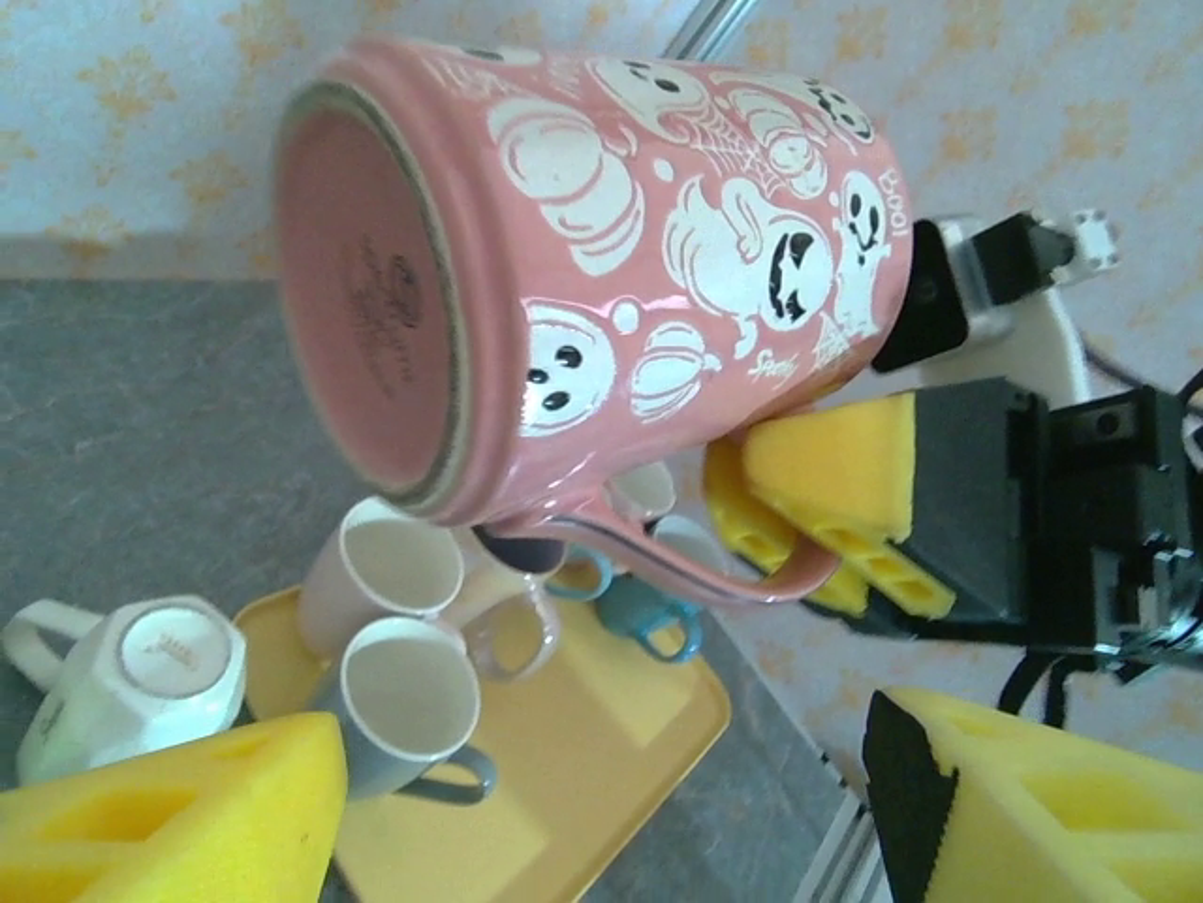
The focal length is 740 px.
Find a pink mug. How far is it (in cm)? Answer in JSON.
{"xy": [566, 268], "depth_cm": 10.7}
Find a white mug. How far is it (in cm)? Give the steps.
Pixel: (153, 676)
Endpoints: (43, 691), (244, 666)
Apparent span = sqrt((244 - 43)^2 + (691 - 666)^2) = 203 px
Actual span ≈ 8.6 cm
Depth = focal length * actual span / apparent span = 740 * 8.6 / 203 = 31.3 cm
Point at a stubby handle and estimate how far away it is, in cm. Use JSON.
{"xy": [583, 518], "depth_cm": 14.2}
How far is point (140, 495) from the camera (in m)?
0.479
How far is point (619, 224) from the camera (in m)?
0.113
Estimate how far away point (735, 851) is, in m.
0.596
